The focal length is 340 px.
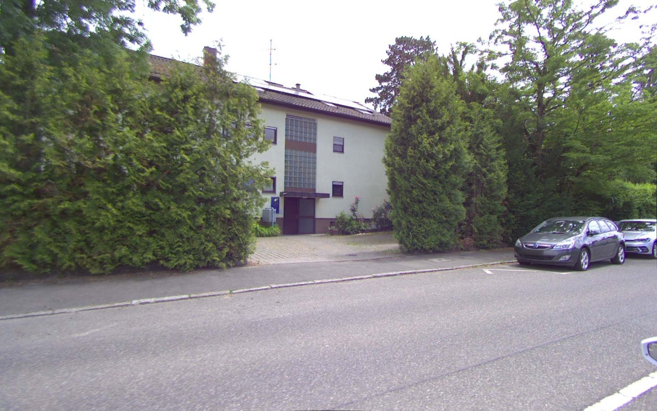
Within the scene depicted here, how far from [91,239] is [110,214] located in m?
0.65

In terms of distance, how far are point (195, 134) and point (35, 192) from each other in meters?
3.49

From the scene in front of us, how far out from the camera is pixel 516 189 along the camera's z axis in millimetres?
14787

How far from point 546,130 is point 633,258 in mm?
8402

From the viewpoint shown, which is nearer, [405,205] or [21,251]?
[21,251]

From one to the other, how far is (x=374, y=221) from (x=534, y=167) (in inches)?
360

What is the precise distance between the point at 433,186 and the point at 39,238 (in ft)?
35.8

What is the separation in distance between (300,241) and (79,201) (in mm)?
9063

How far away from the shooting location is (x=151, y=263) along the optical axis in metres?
8.00

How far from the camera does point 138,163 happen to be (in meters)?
7.53

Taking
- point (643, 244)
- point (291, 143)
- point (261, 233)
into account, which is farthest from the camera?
point (291, 143)

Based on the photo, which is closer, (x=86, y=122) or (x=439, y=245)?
(x=86, y=122)

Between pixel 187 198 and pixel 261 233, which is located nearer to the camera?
pixel 187 198

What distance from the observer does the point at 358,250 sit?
42.1 ft

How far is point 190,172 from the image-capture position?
26.0ft

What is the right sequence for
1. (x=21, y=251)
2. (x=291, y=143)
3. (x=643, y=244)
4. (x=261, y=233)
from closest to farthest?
(x=21, y=251) < (x=643, y=244) < (x=261, y=233) < (x=291, y=143)

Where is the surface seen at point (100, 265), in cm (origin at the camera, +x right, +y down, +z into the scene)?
(-506, 121, 739)

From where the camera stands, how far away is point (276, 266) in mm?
8889

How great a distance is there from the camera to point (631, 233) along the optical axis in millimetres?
12430

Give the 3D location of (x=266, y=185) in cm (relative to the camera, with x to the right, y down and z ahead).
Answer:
(-183, -62, 955)

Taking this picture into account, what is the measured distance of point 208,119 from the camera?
28.8 feet

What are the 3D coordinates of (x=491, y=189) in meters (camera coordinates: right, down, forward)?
(6.47, -0.70, 13.57)

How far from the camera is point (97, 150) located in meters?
7.21
